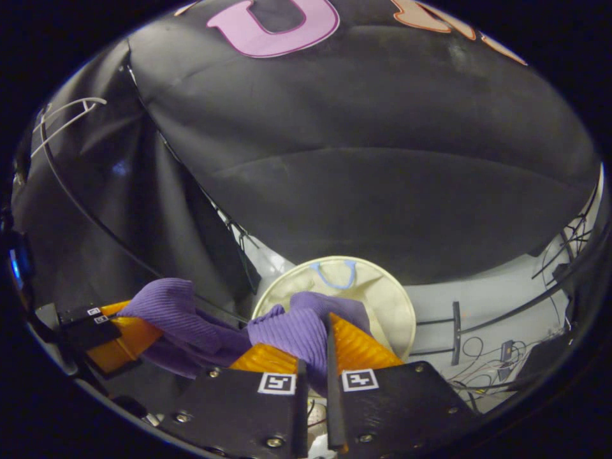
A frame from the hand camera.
Comparing how far the spot at (406, 90) and the spot at (453, 218) are from the camera, the nearer is the spot at (406, 90).
When the spot at (315, 234) and the spot at (206, 169) are compared by distance to the camera, the closer is the spot at (206, 169).
The distance from the camera to the spot at (178, 248) comes out to 52.1cm.
For the spot at (184, 125) versus the spot at (357, 377), closer to the camera is the spot at (357, 377).
The spot at (453, 218) and the spot at (406, 90) sit about 38.0cm from each other.
